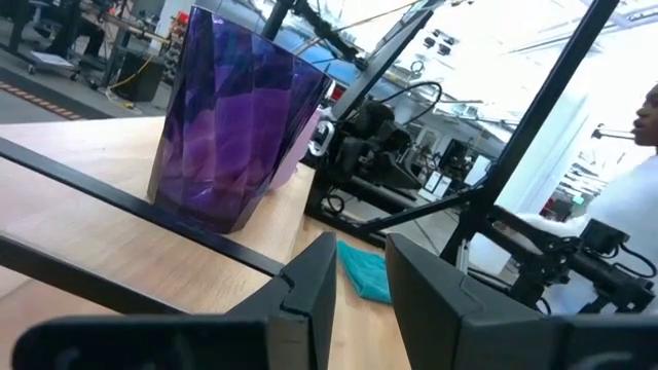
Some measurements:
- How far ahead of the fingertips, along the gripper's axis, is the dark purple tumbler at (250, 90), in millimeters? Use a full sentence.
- Ignoring sideways offset, the dark purple tumbler at (250, 90) is ahead of the fingertips along the gripper's axis by 83mm.
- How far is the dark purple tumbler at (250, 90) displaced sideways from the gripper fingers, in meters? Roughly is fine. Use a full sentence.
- The off-center distance of the dark purple tumbler at (250, 90) from the gripper centerline is 0.05m to the left.
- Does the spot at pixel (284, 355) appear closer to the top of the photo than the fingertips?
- No.
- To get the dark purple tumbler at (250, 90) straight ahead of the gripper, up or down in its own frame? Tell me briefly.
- The gripper should go up.
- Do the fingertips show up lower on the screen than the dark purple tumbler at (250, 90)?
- Yes.
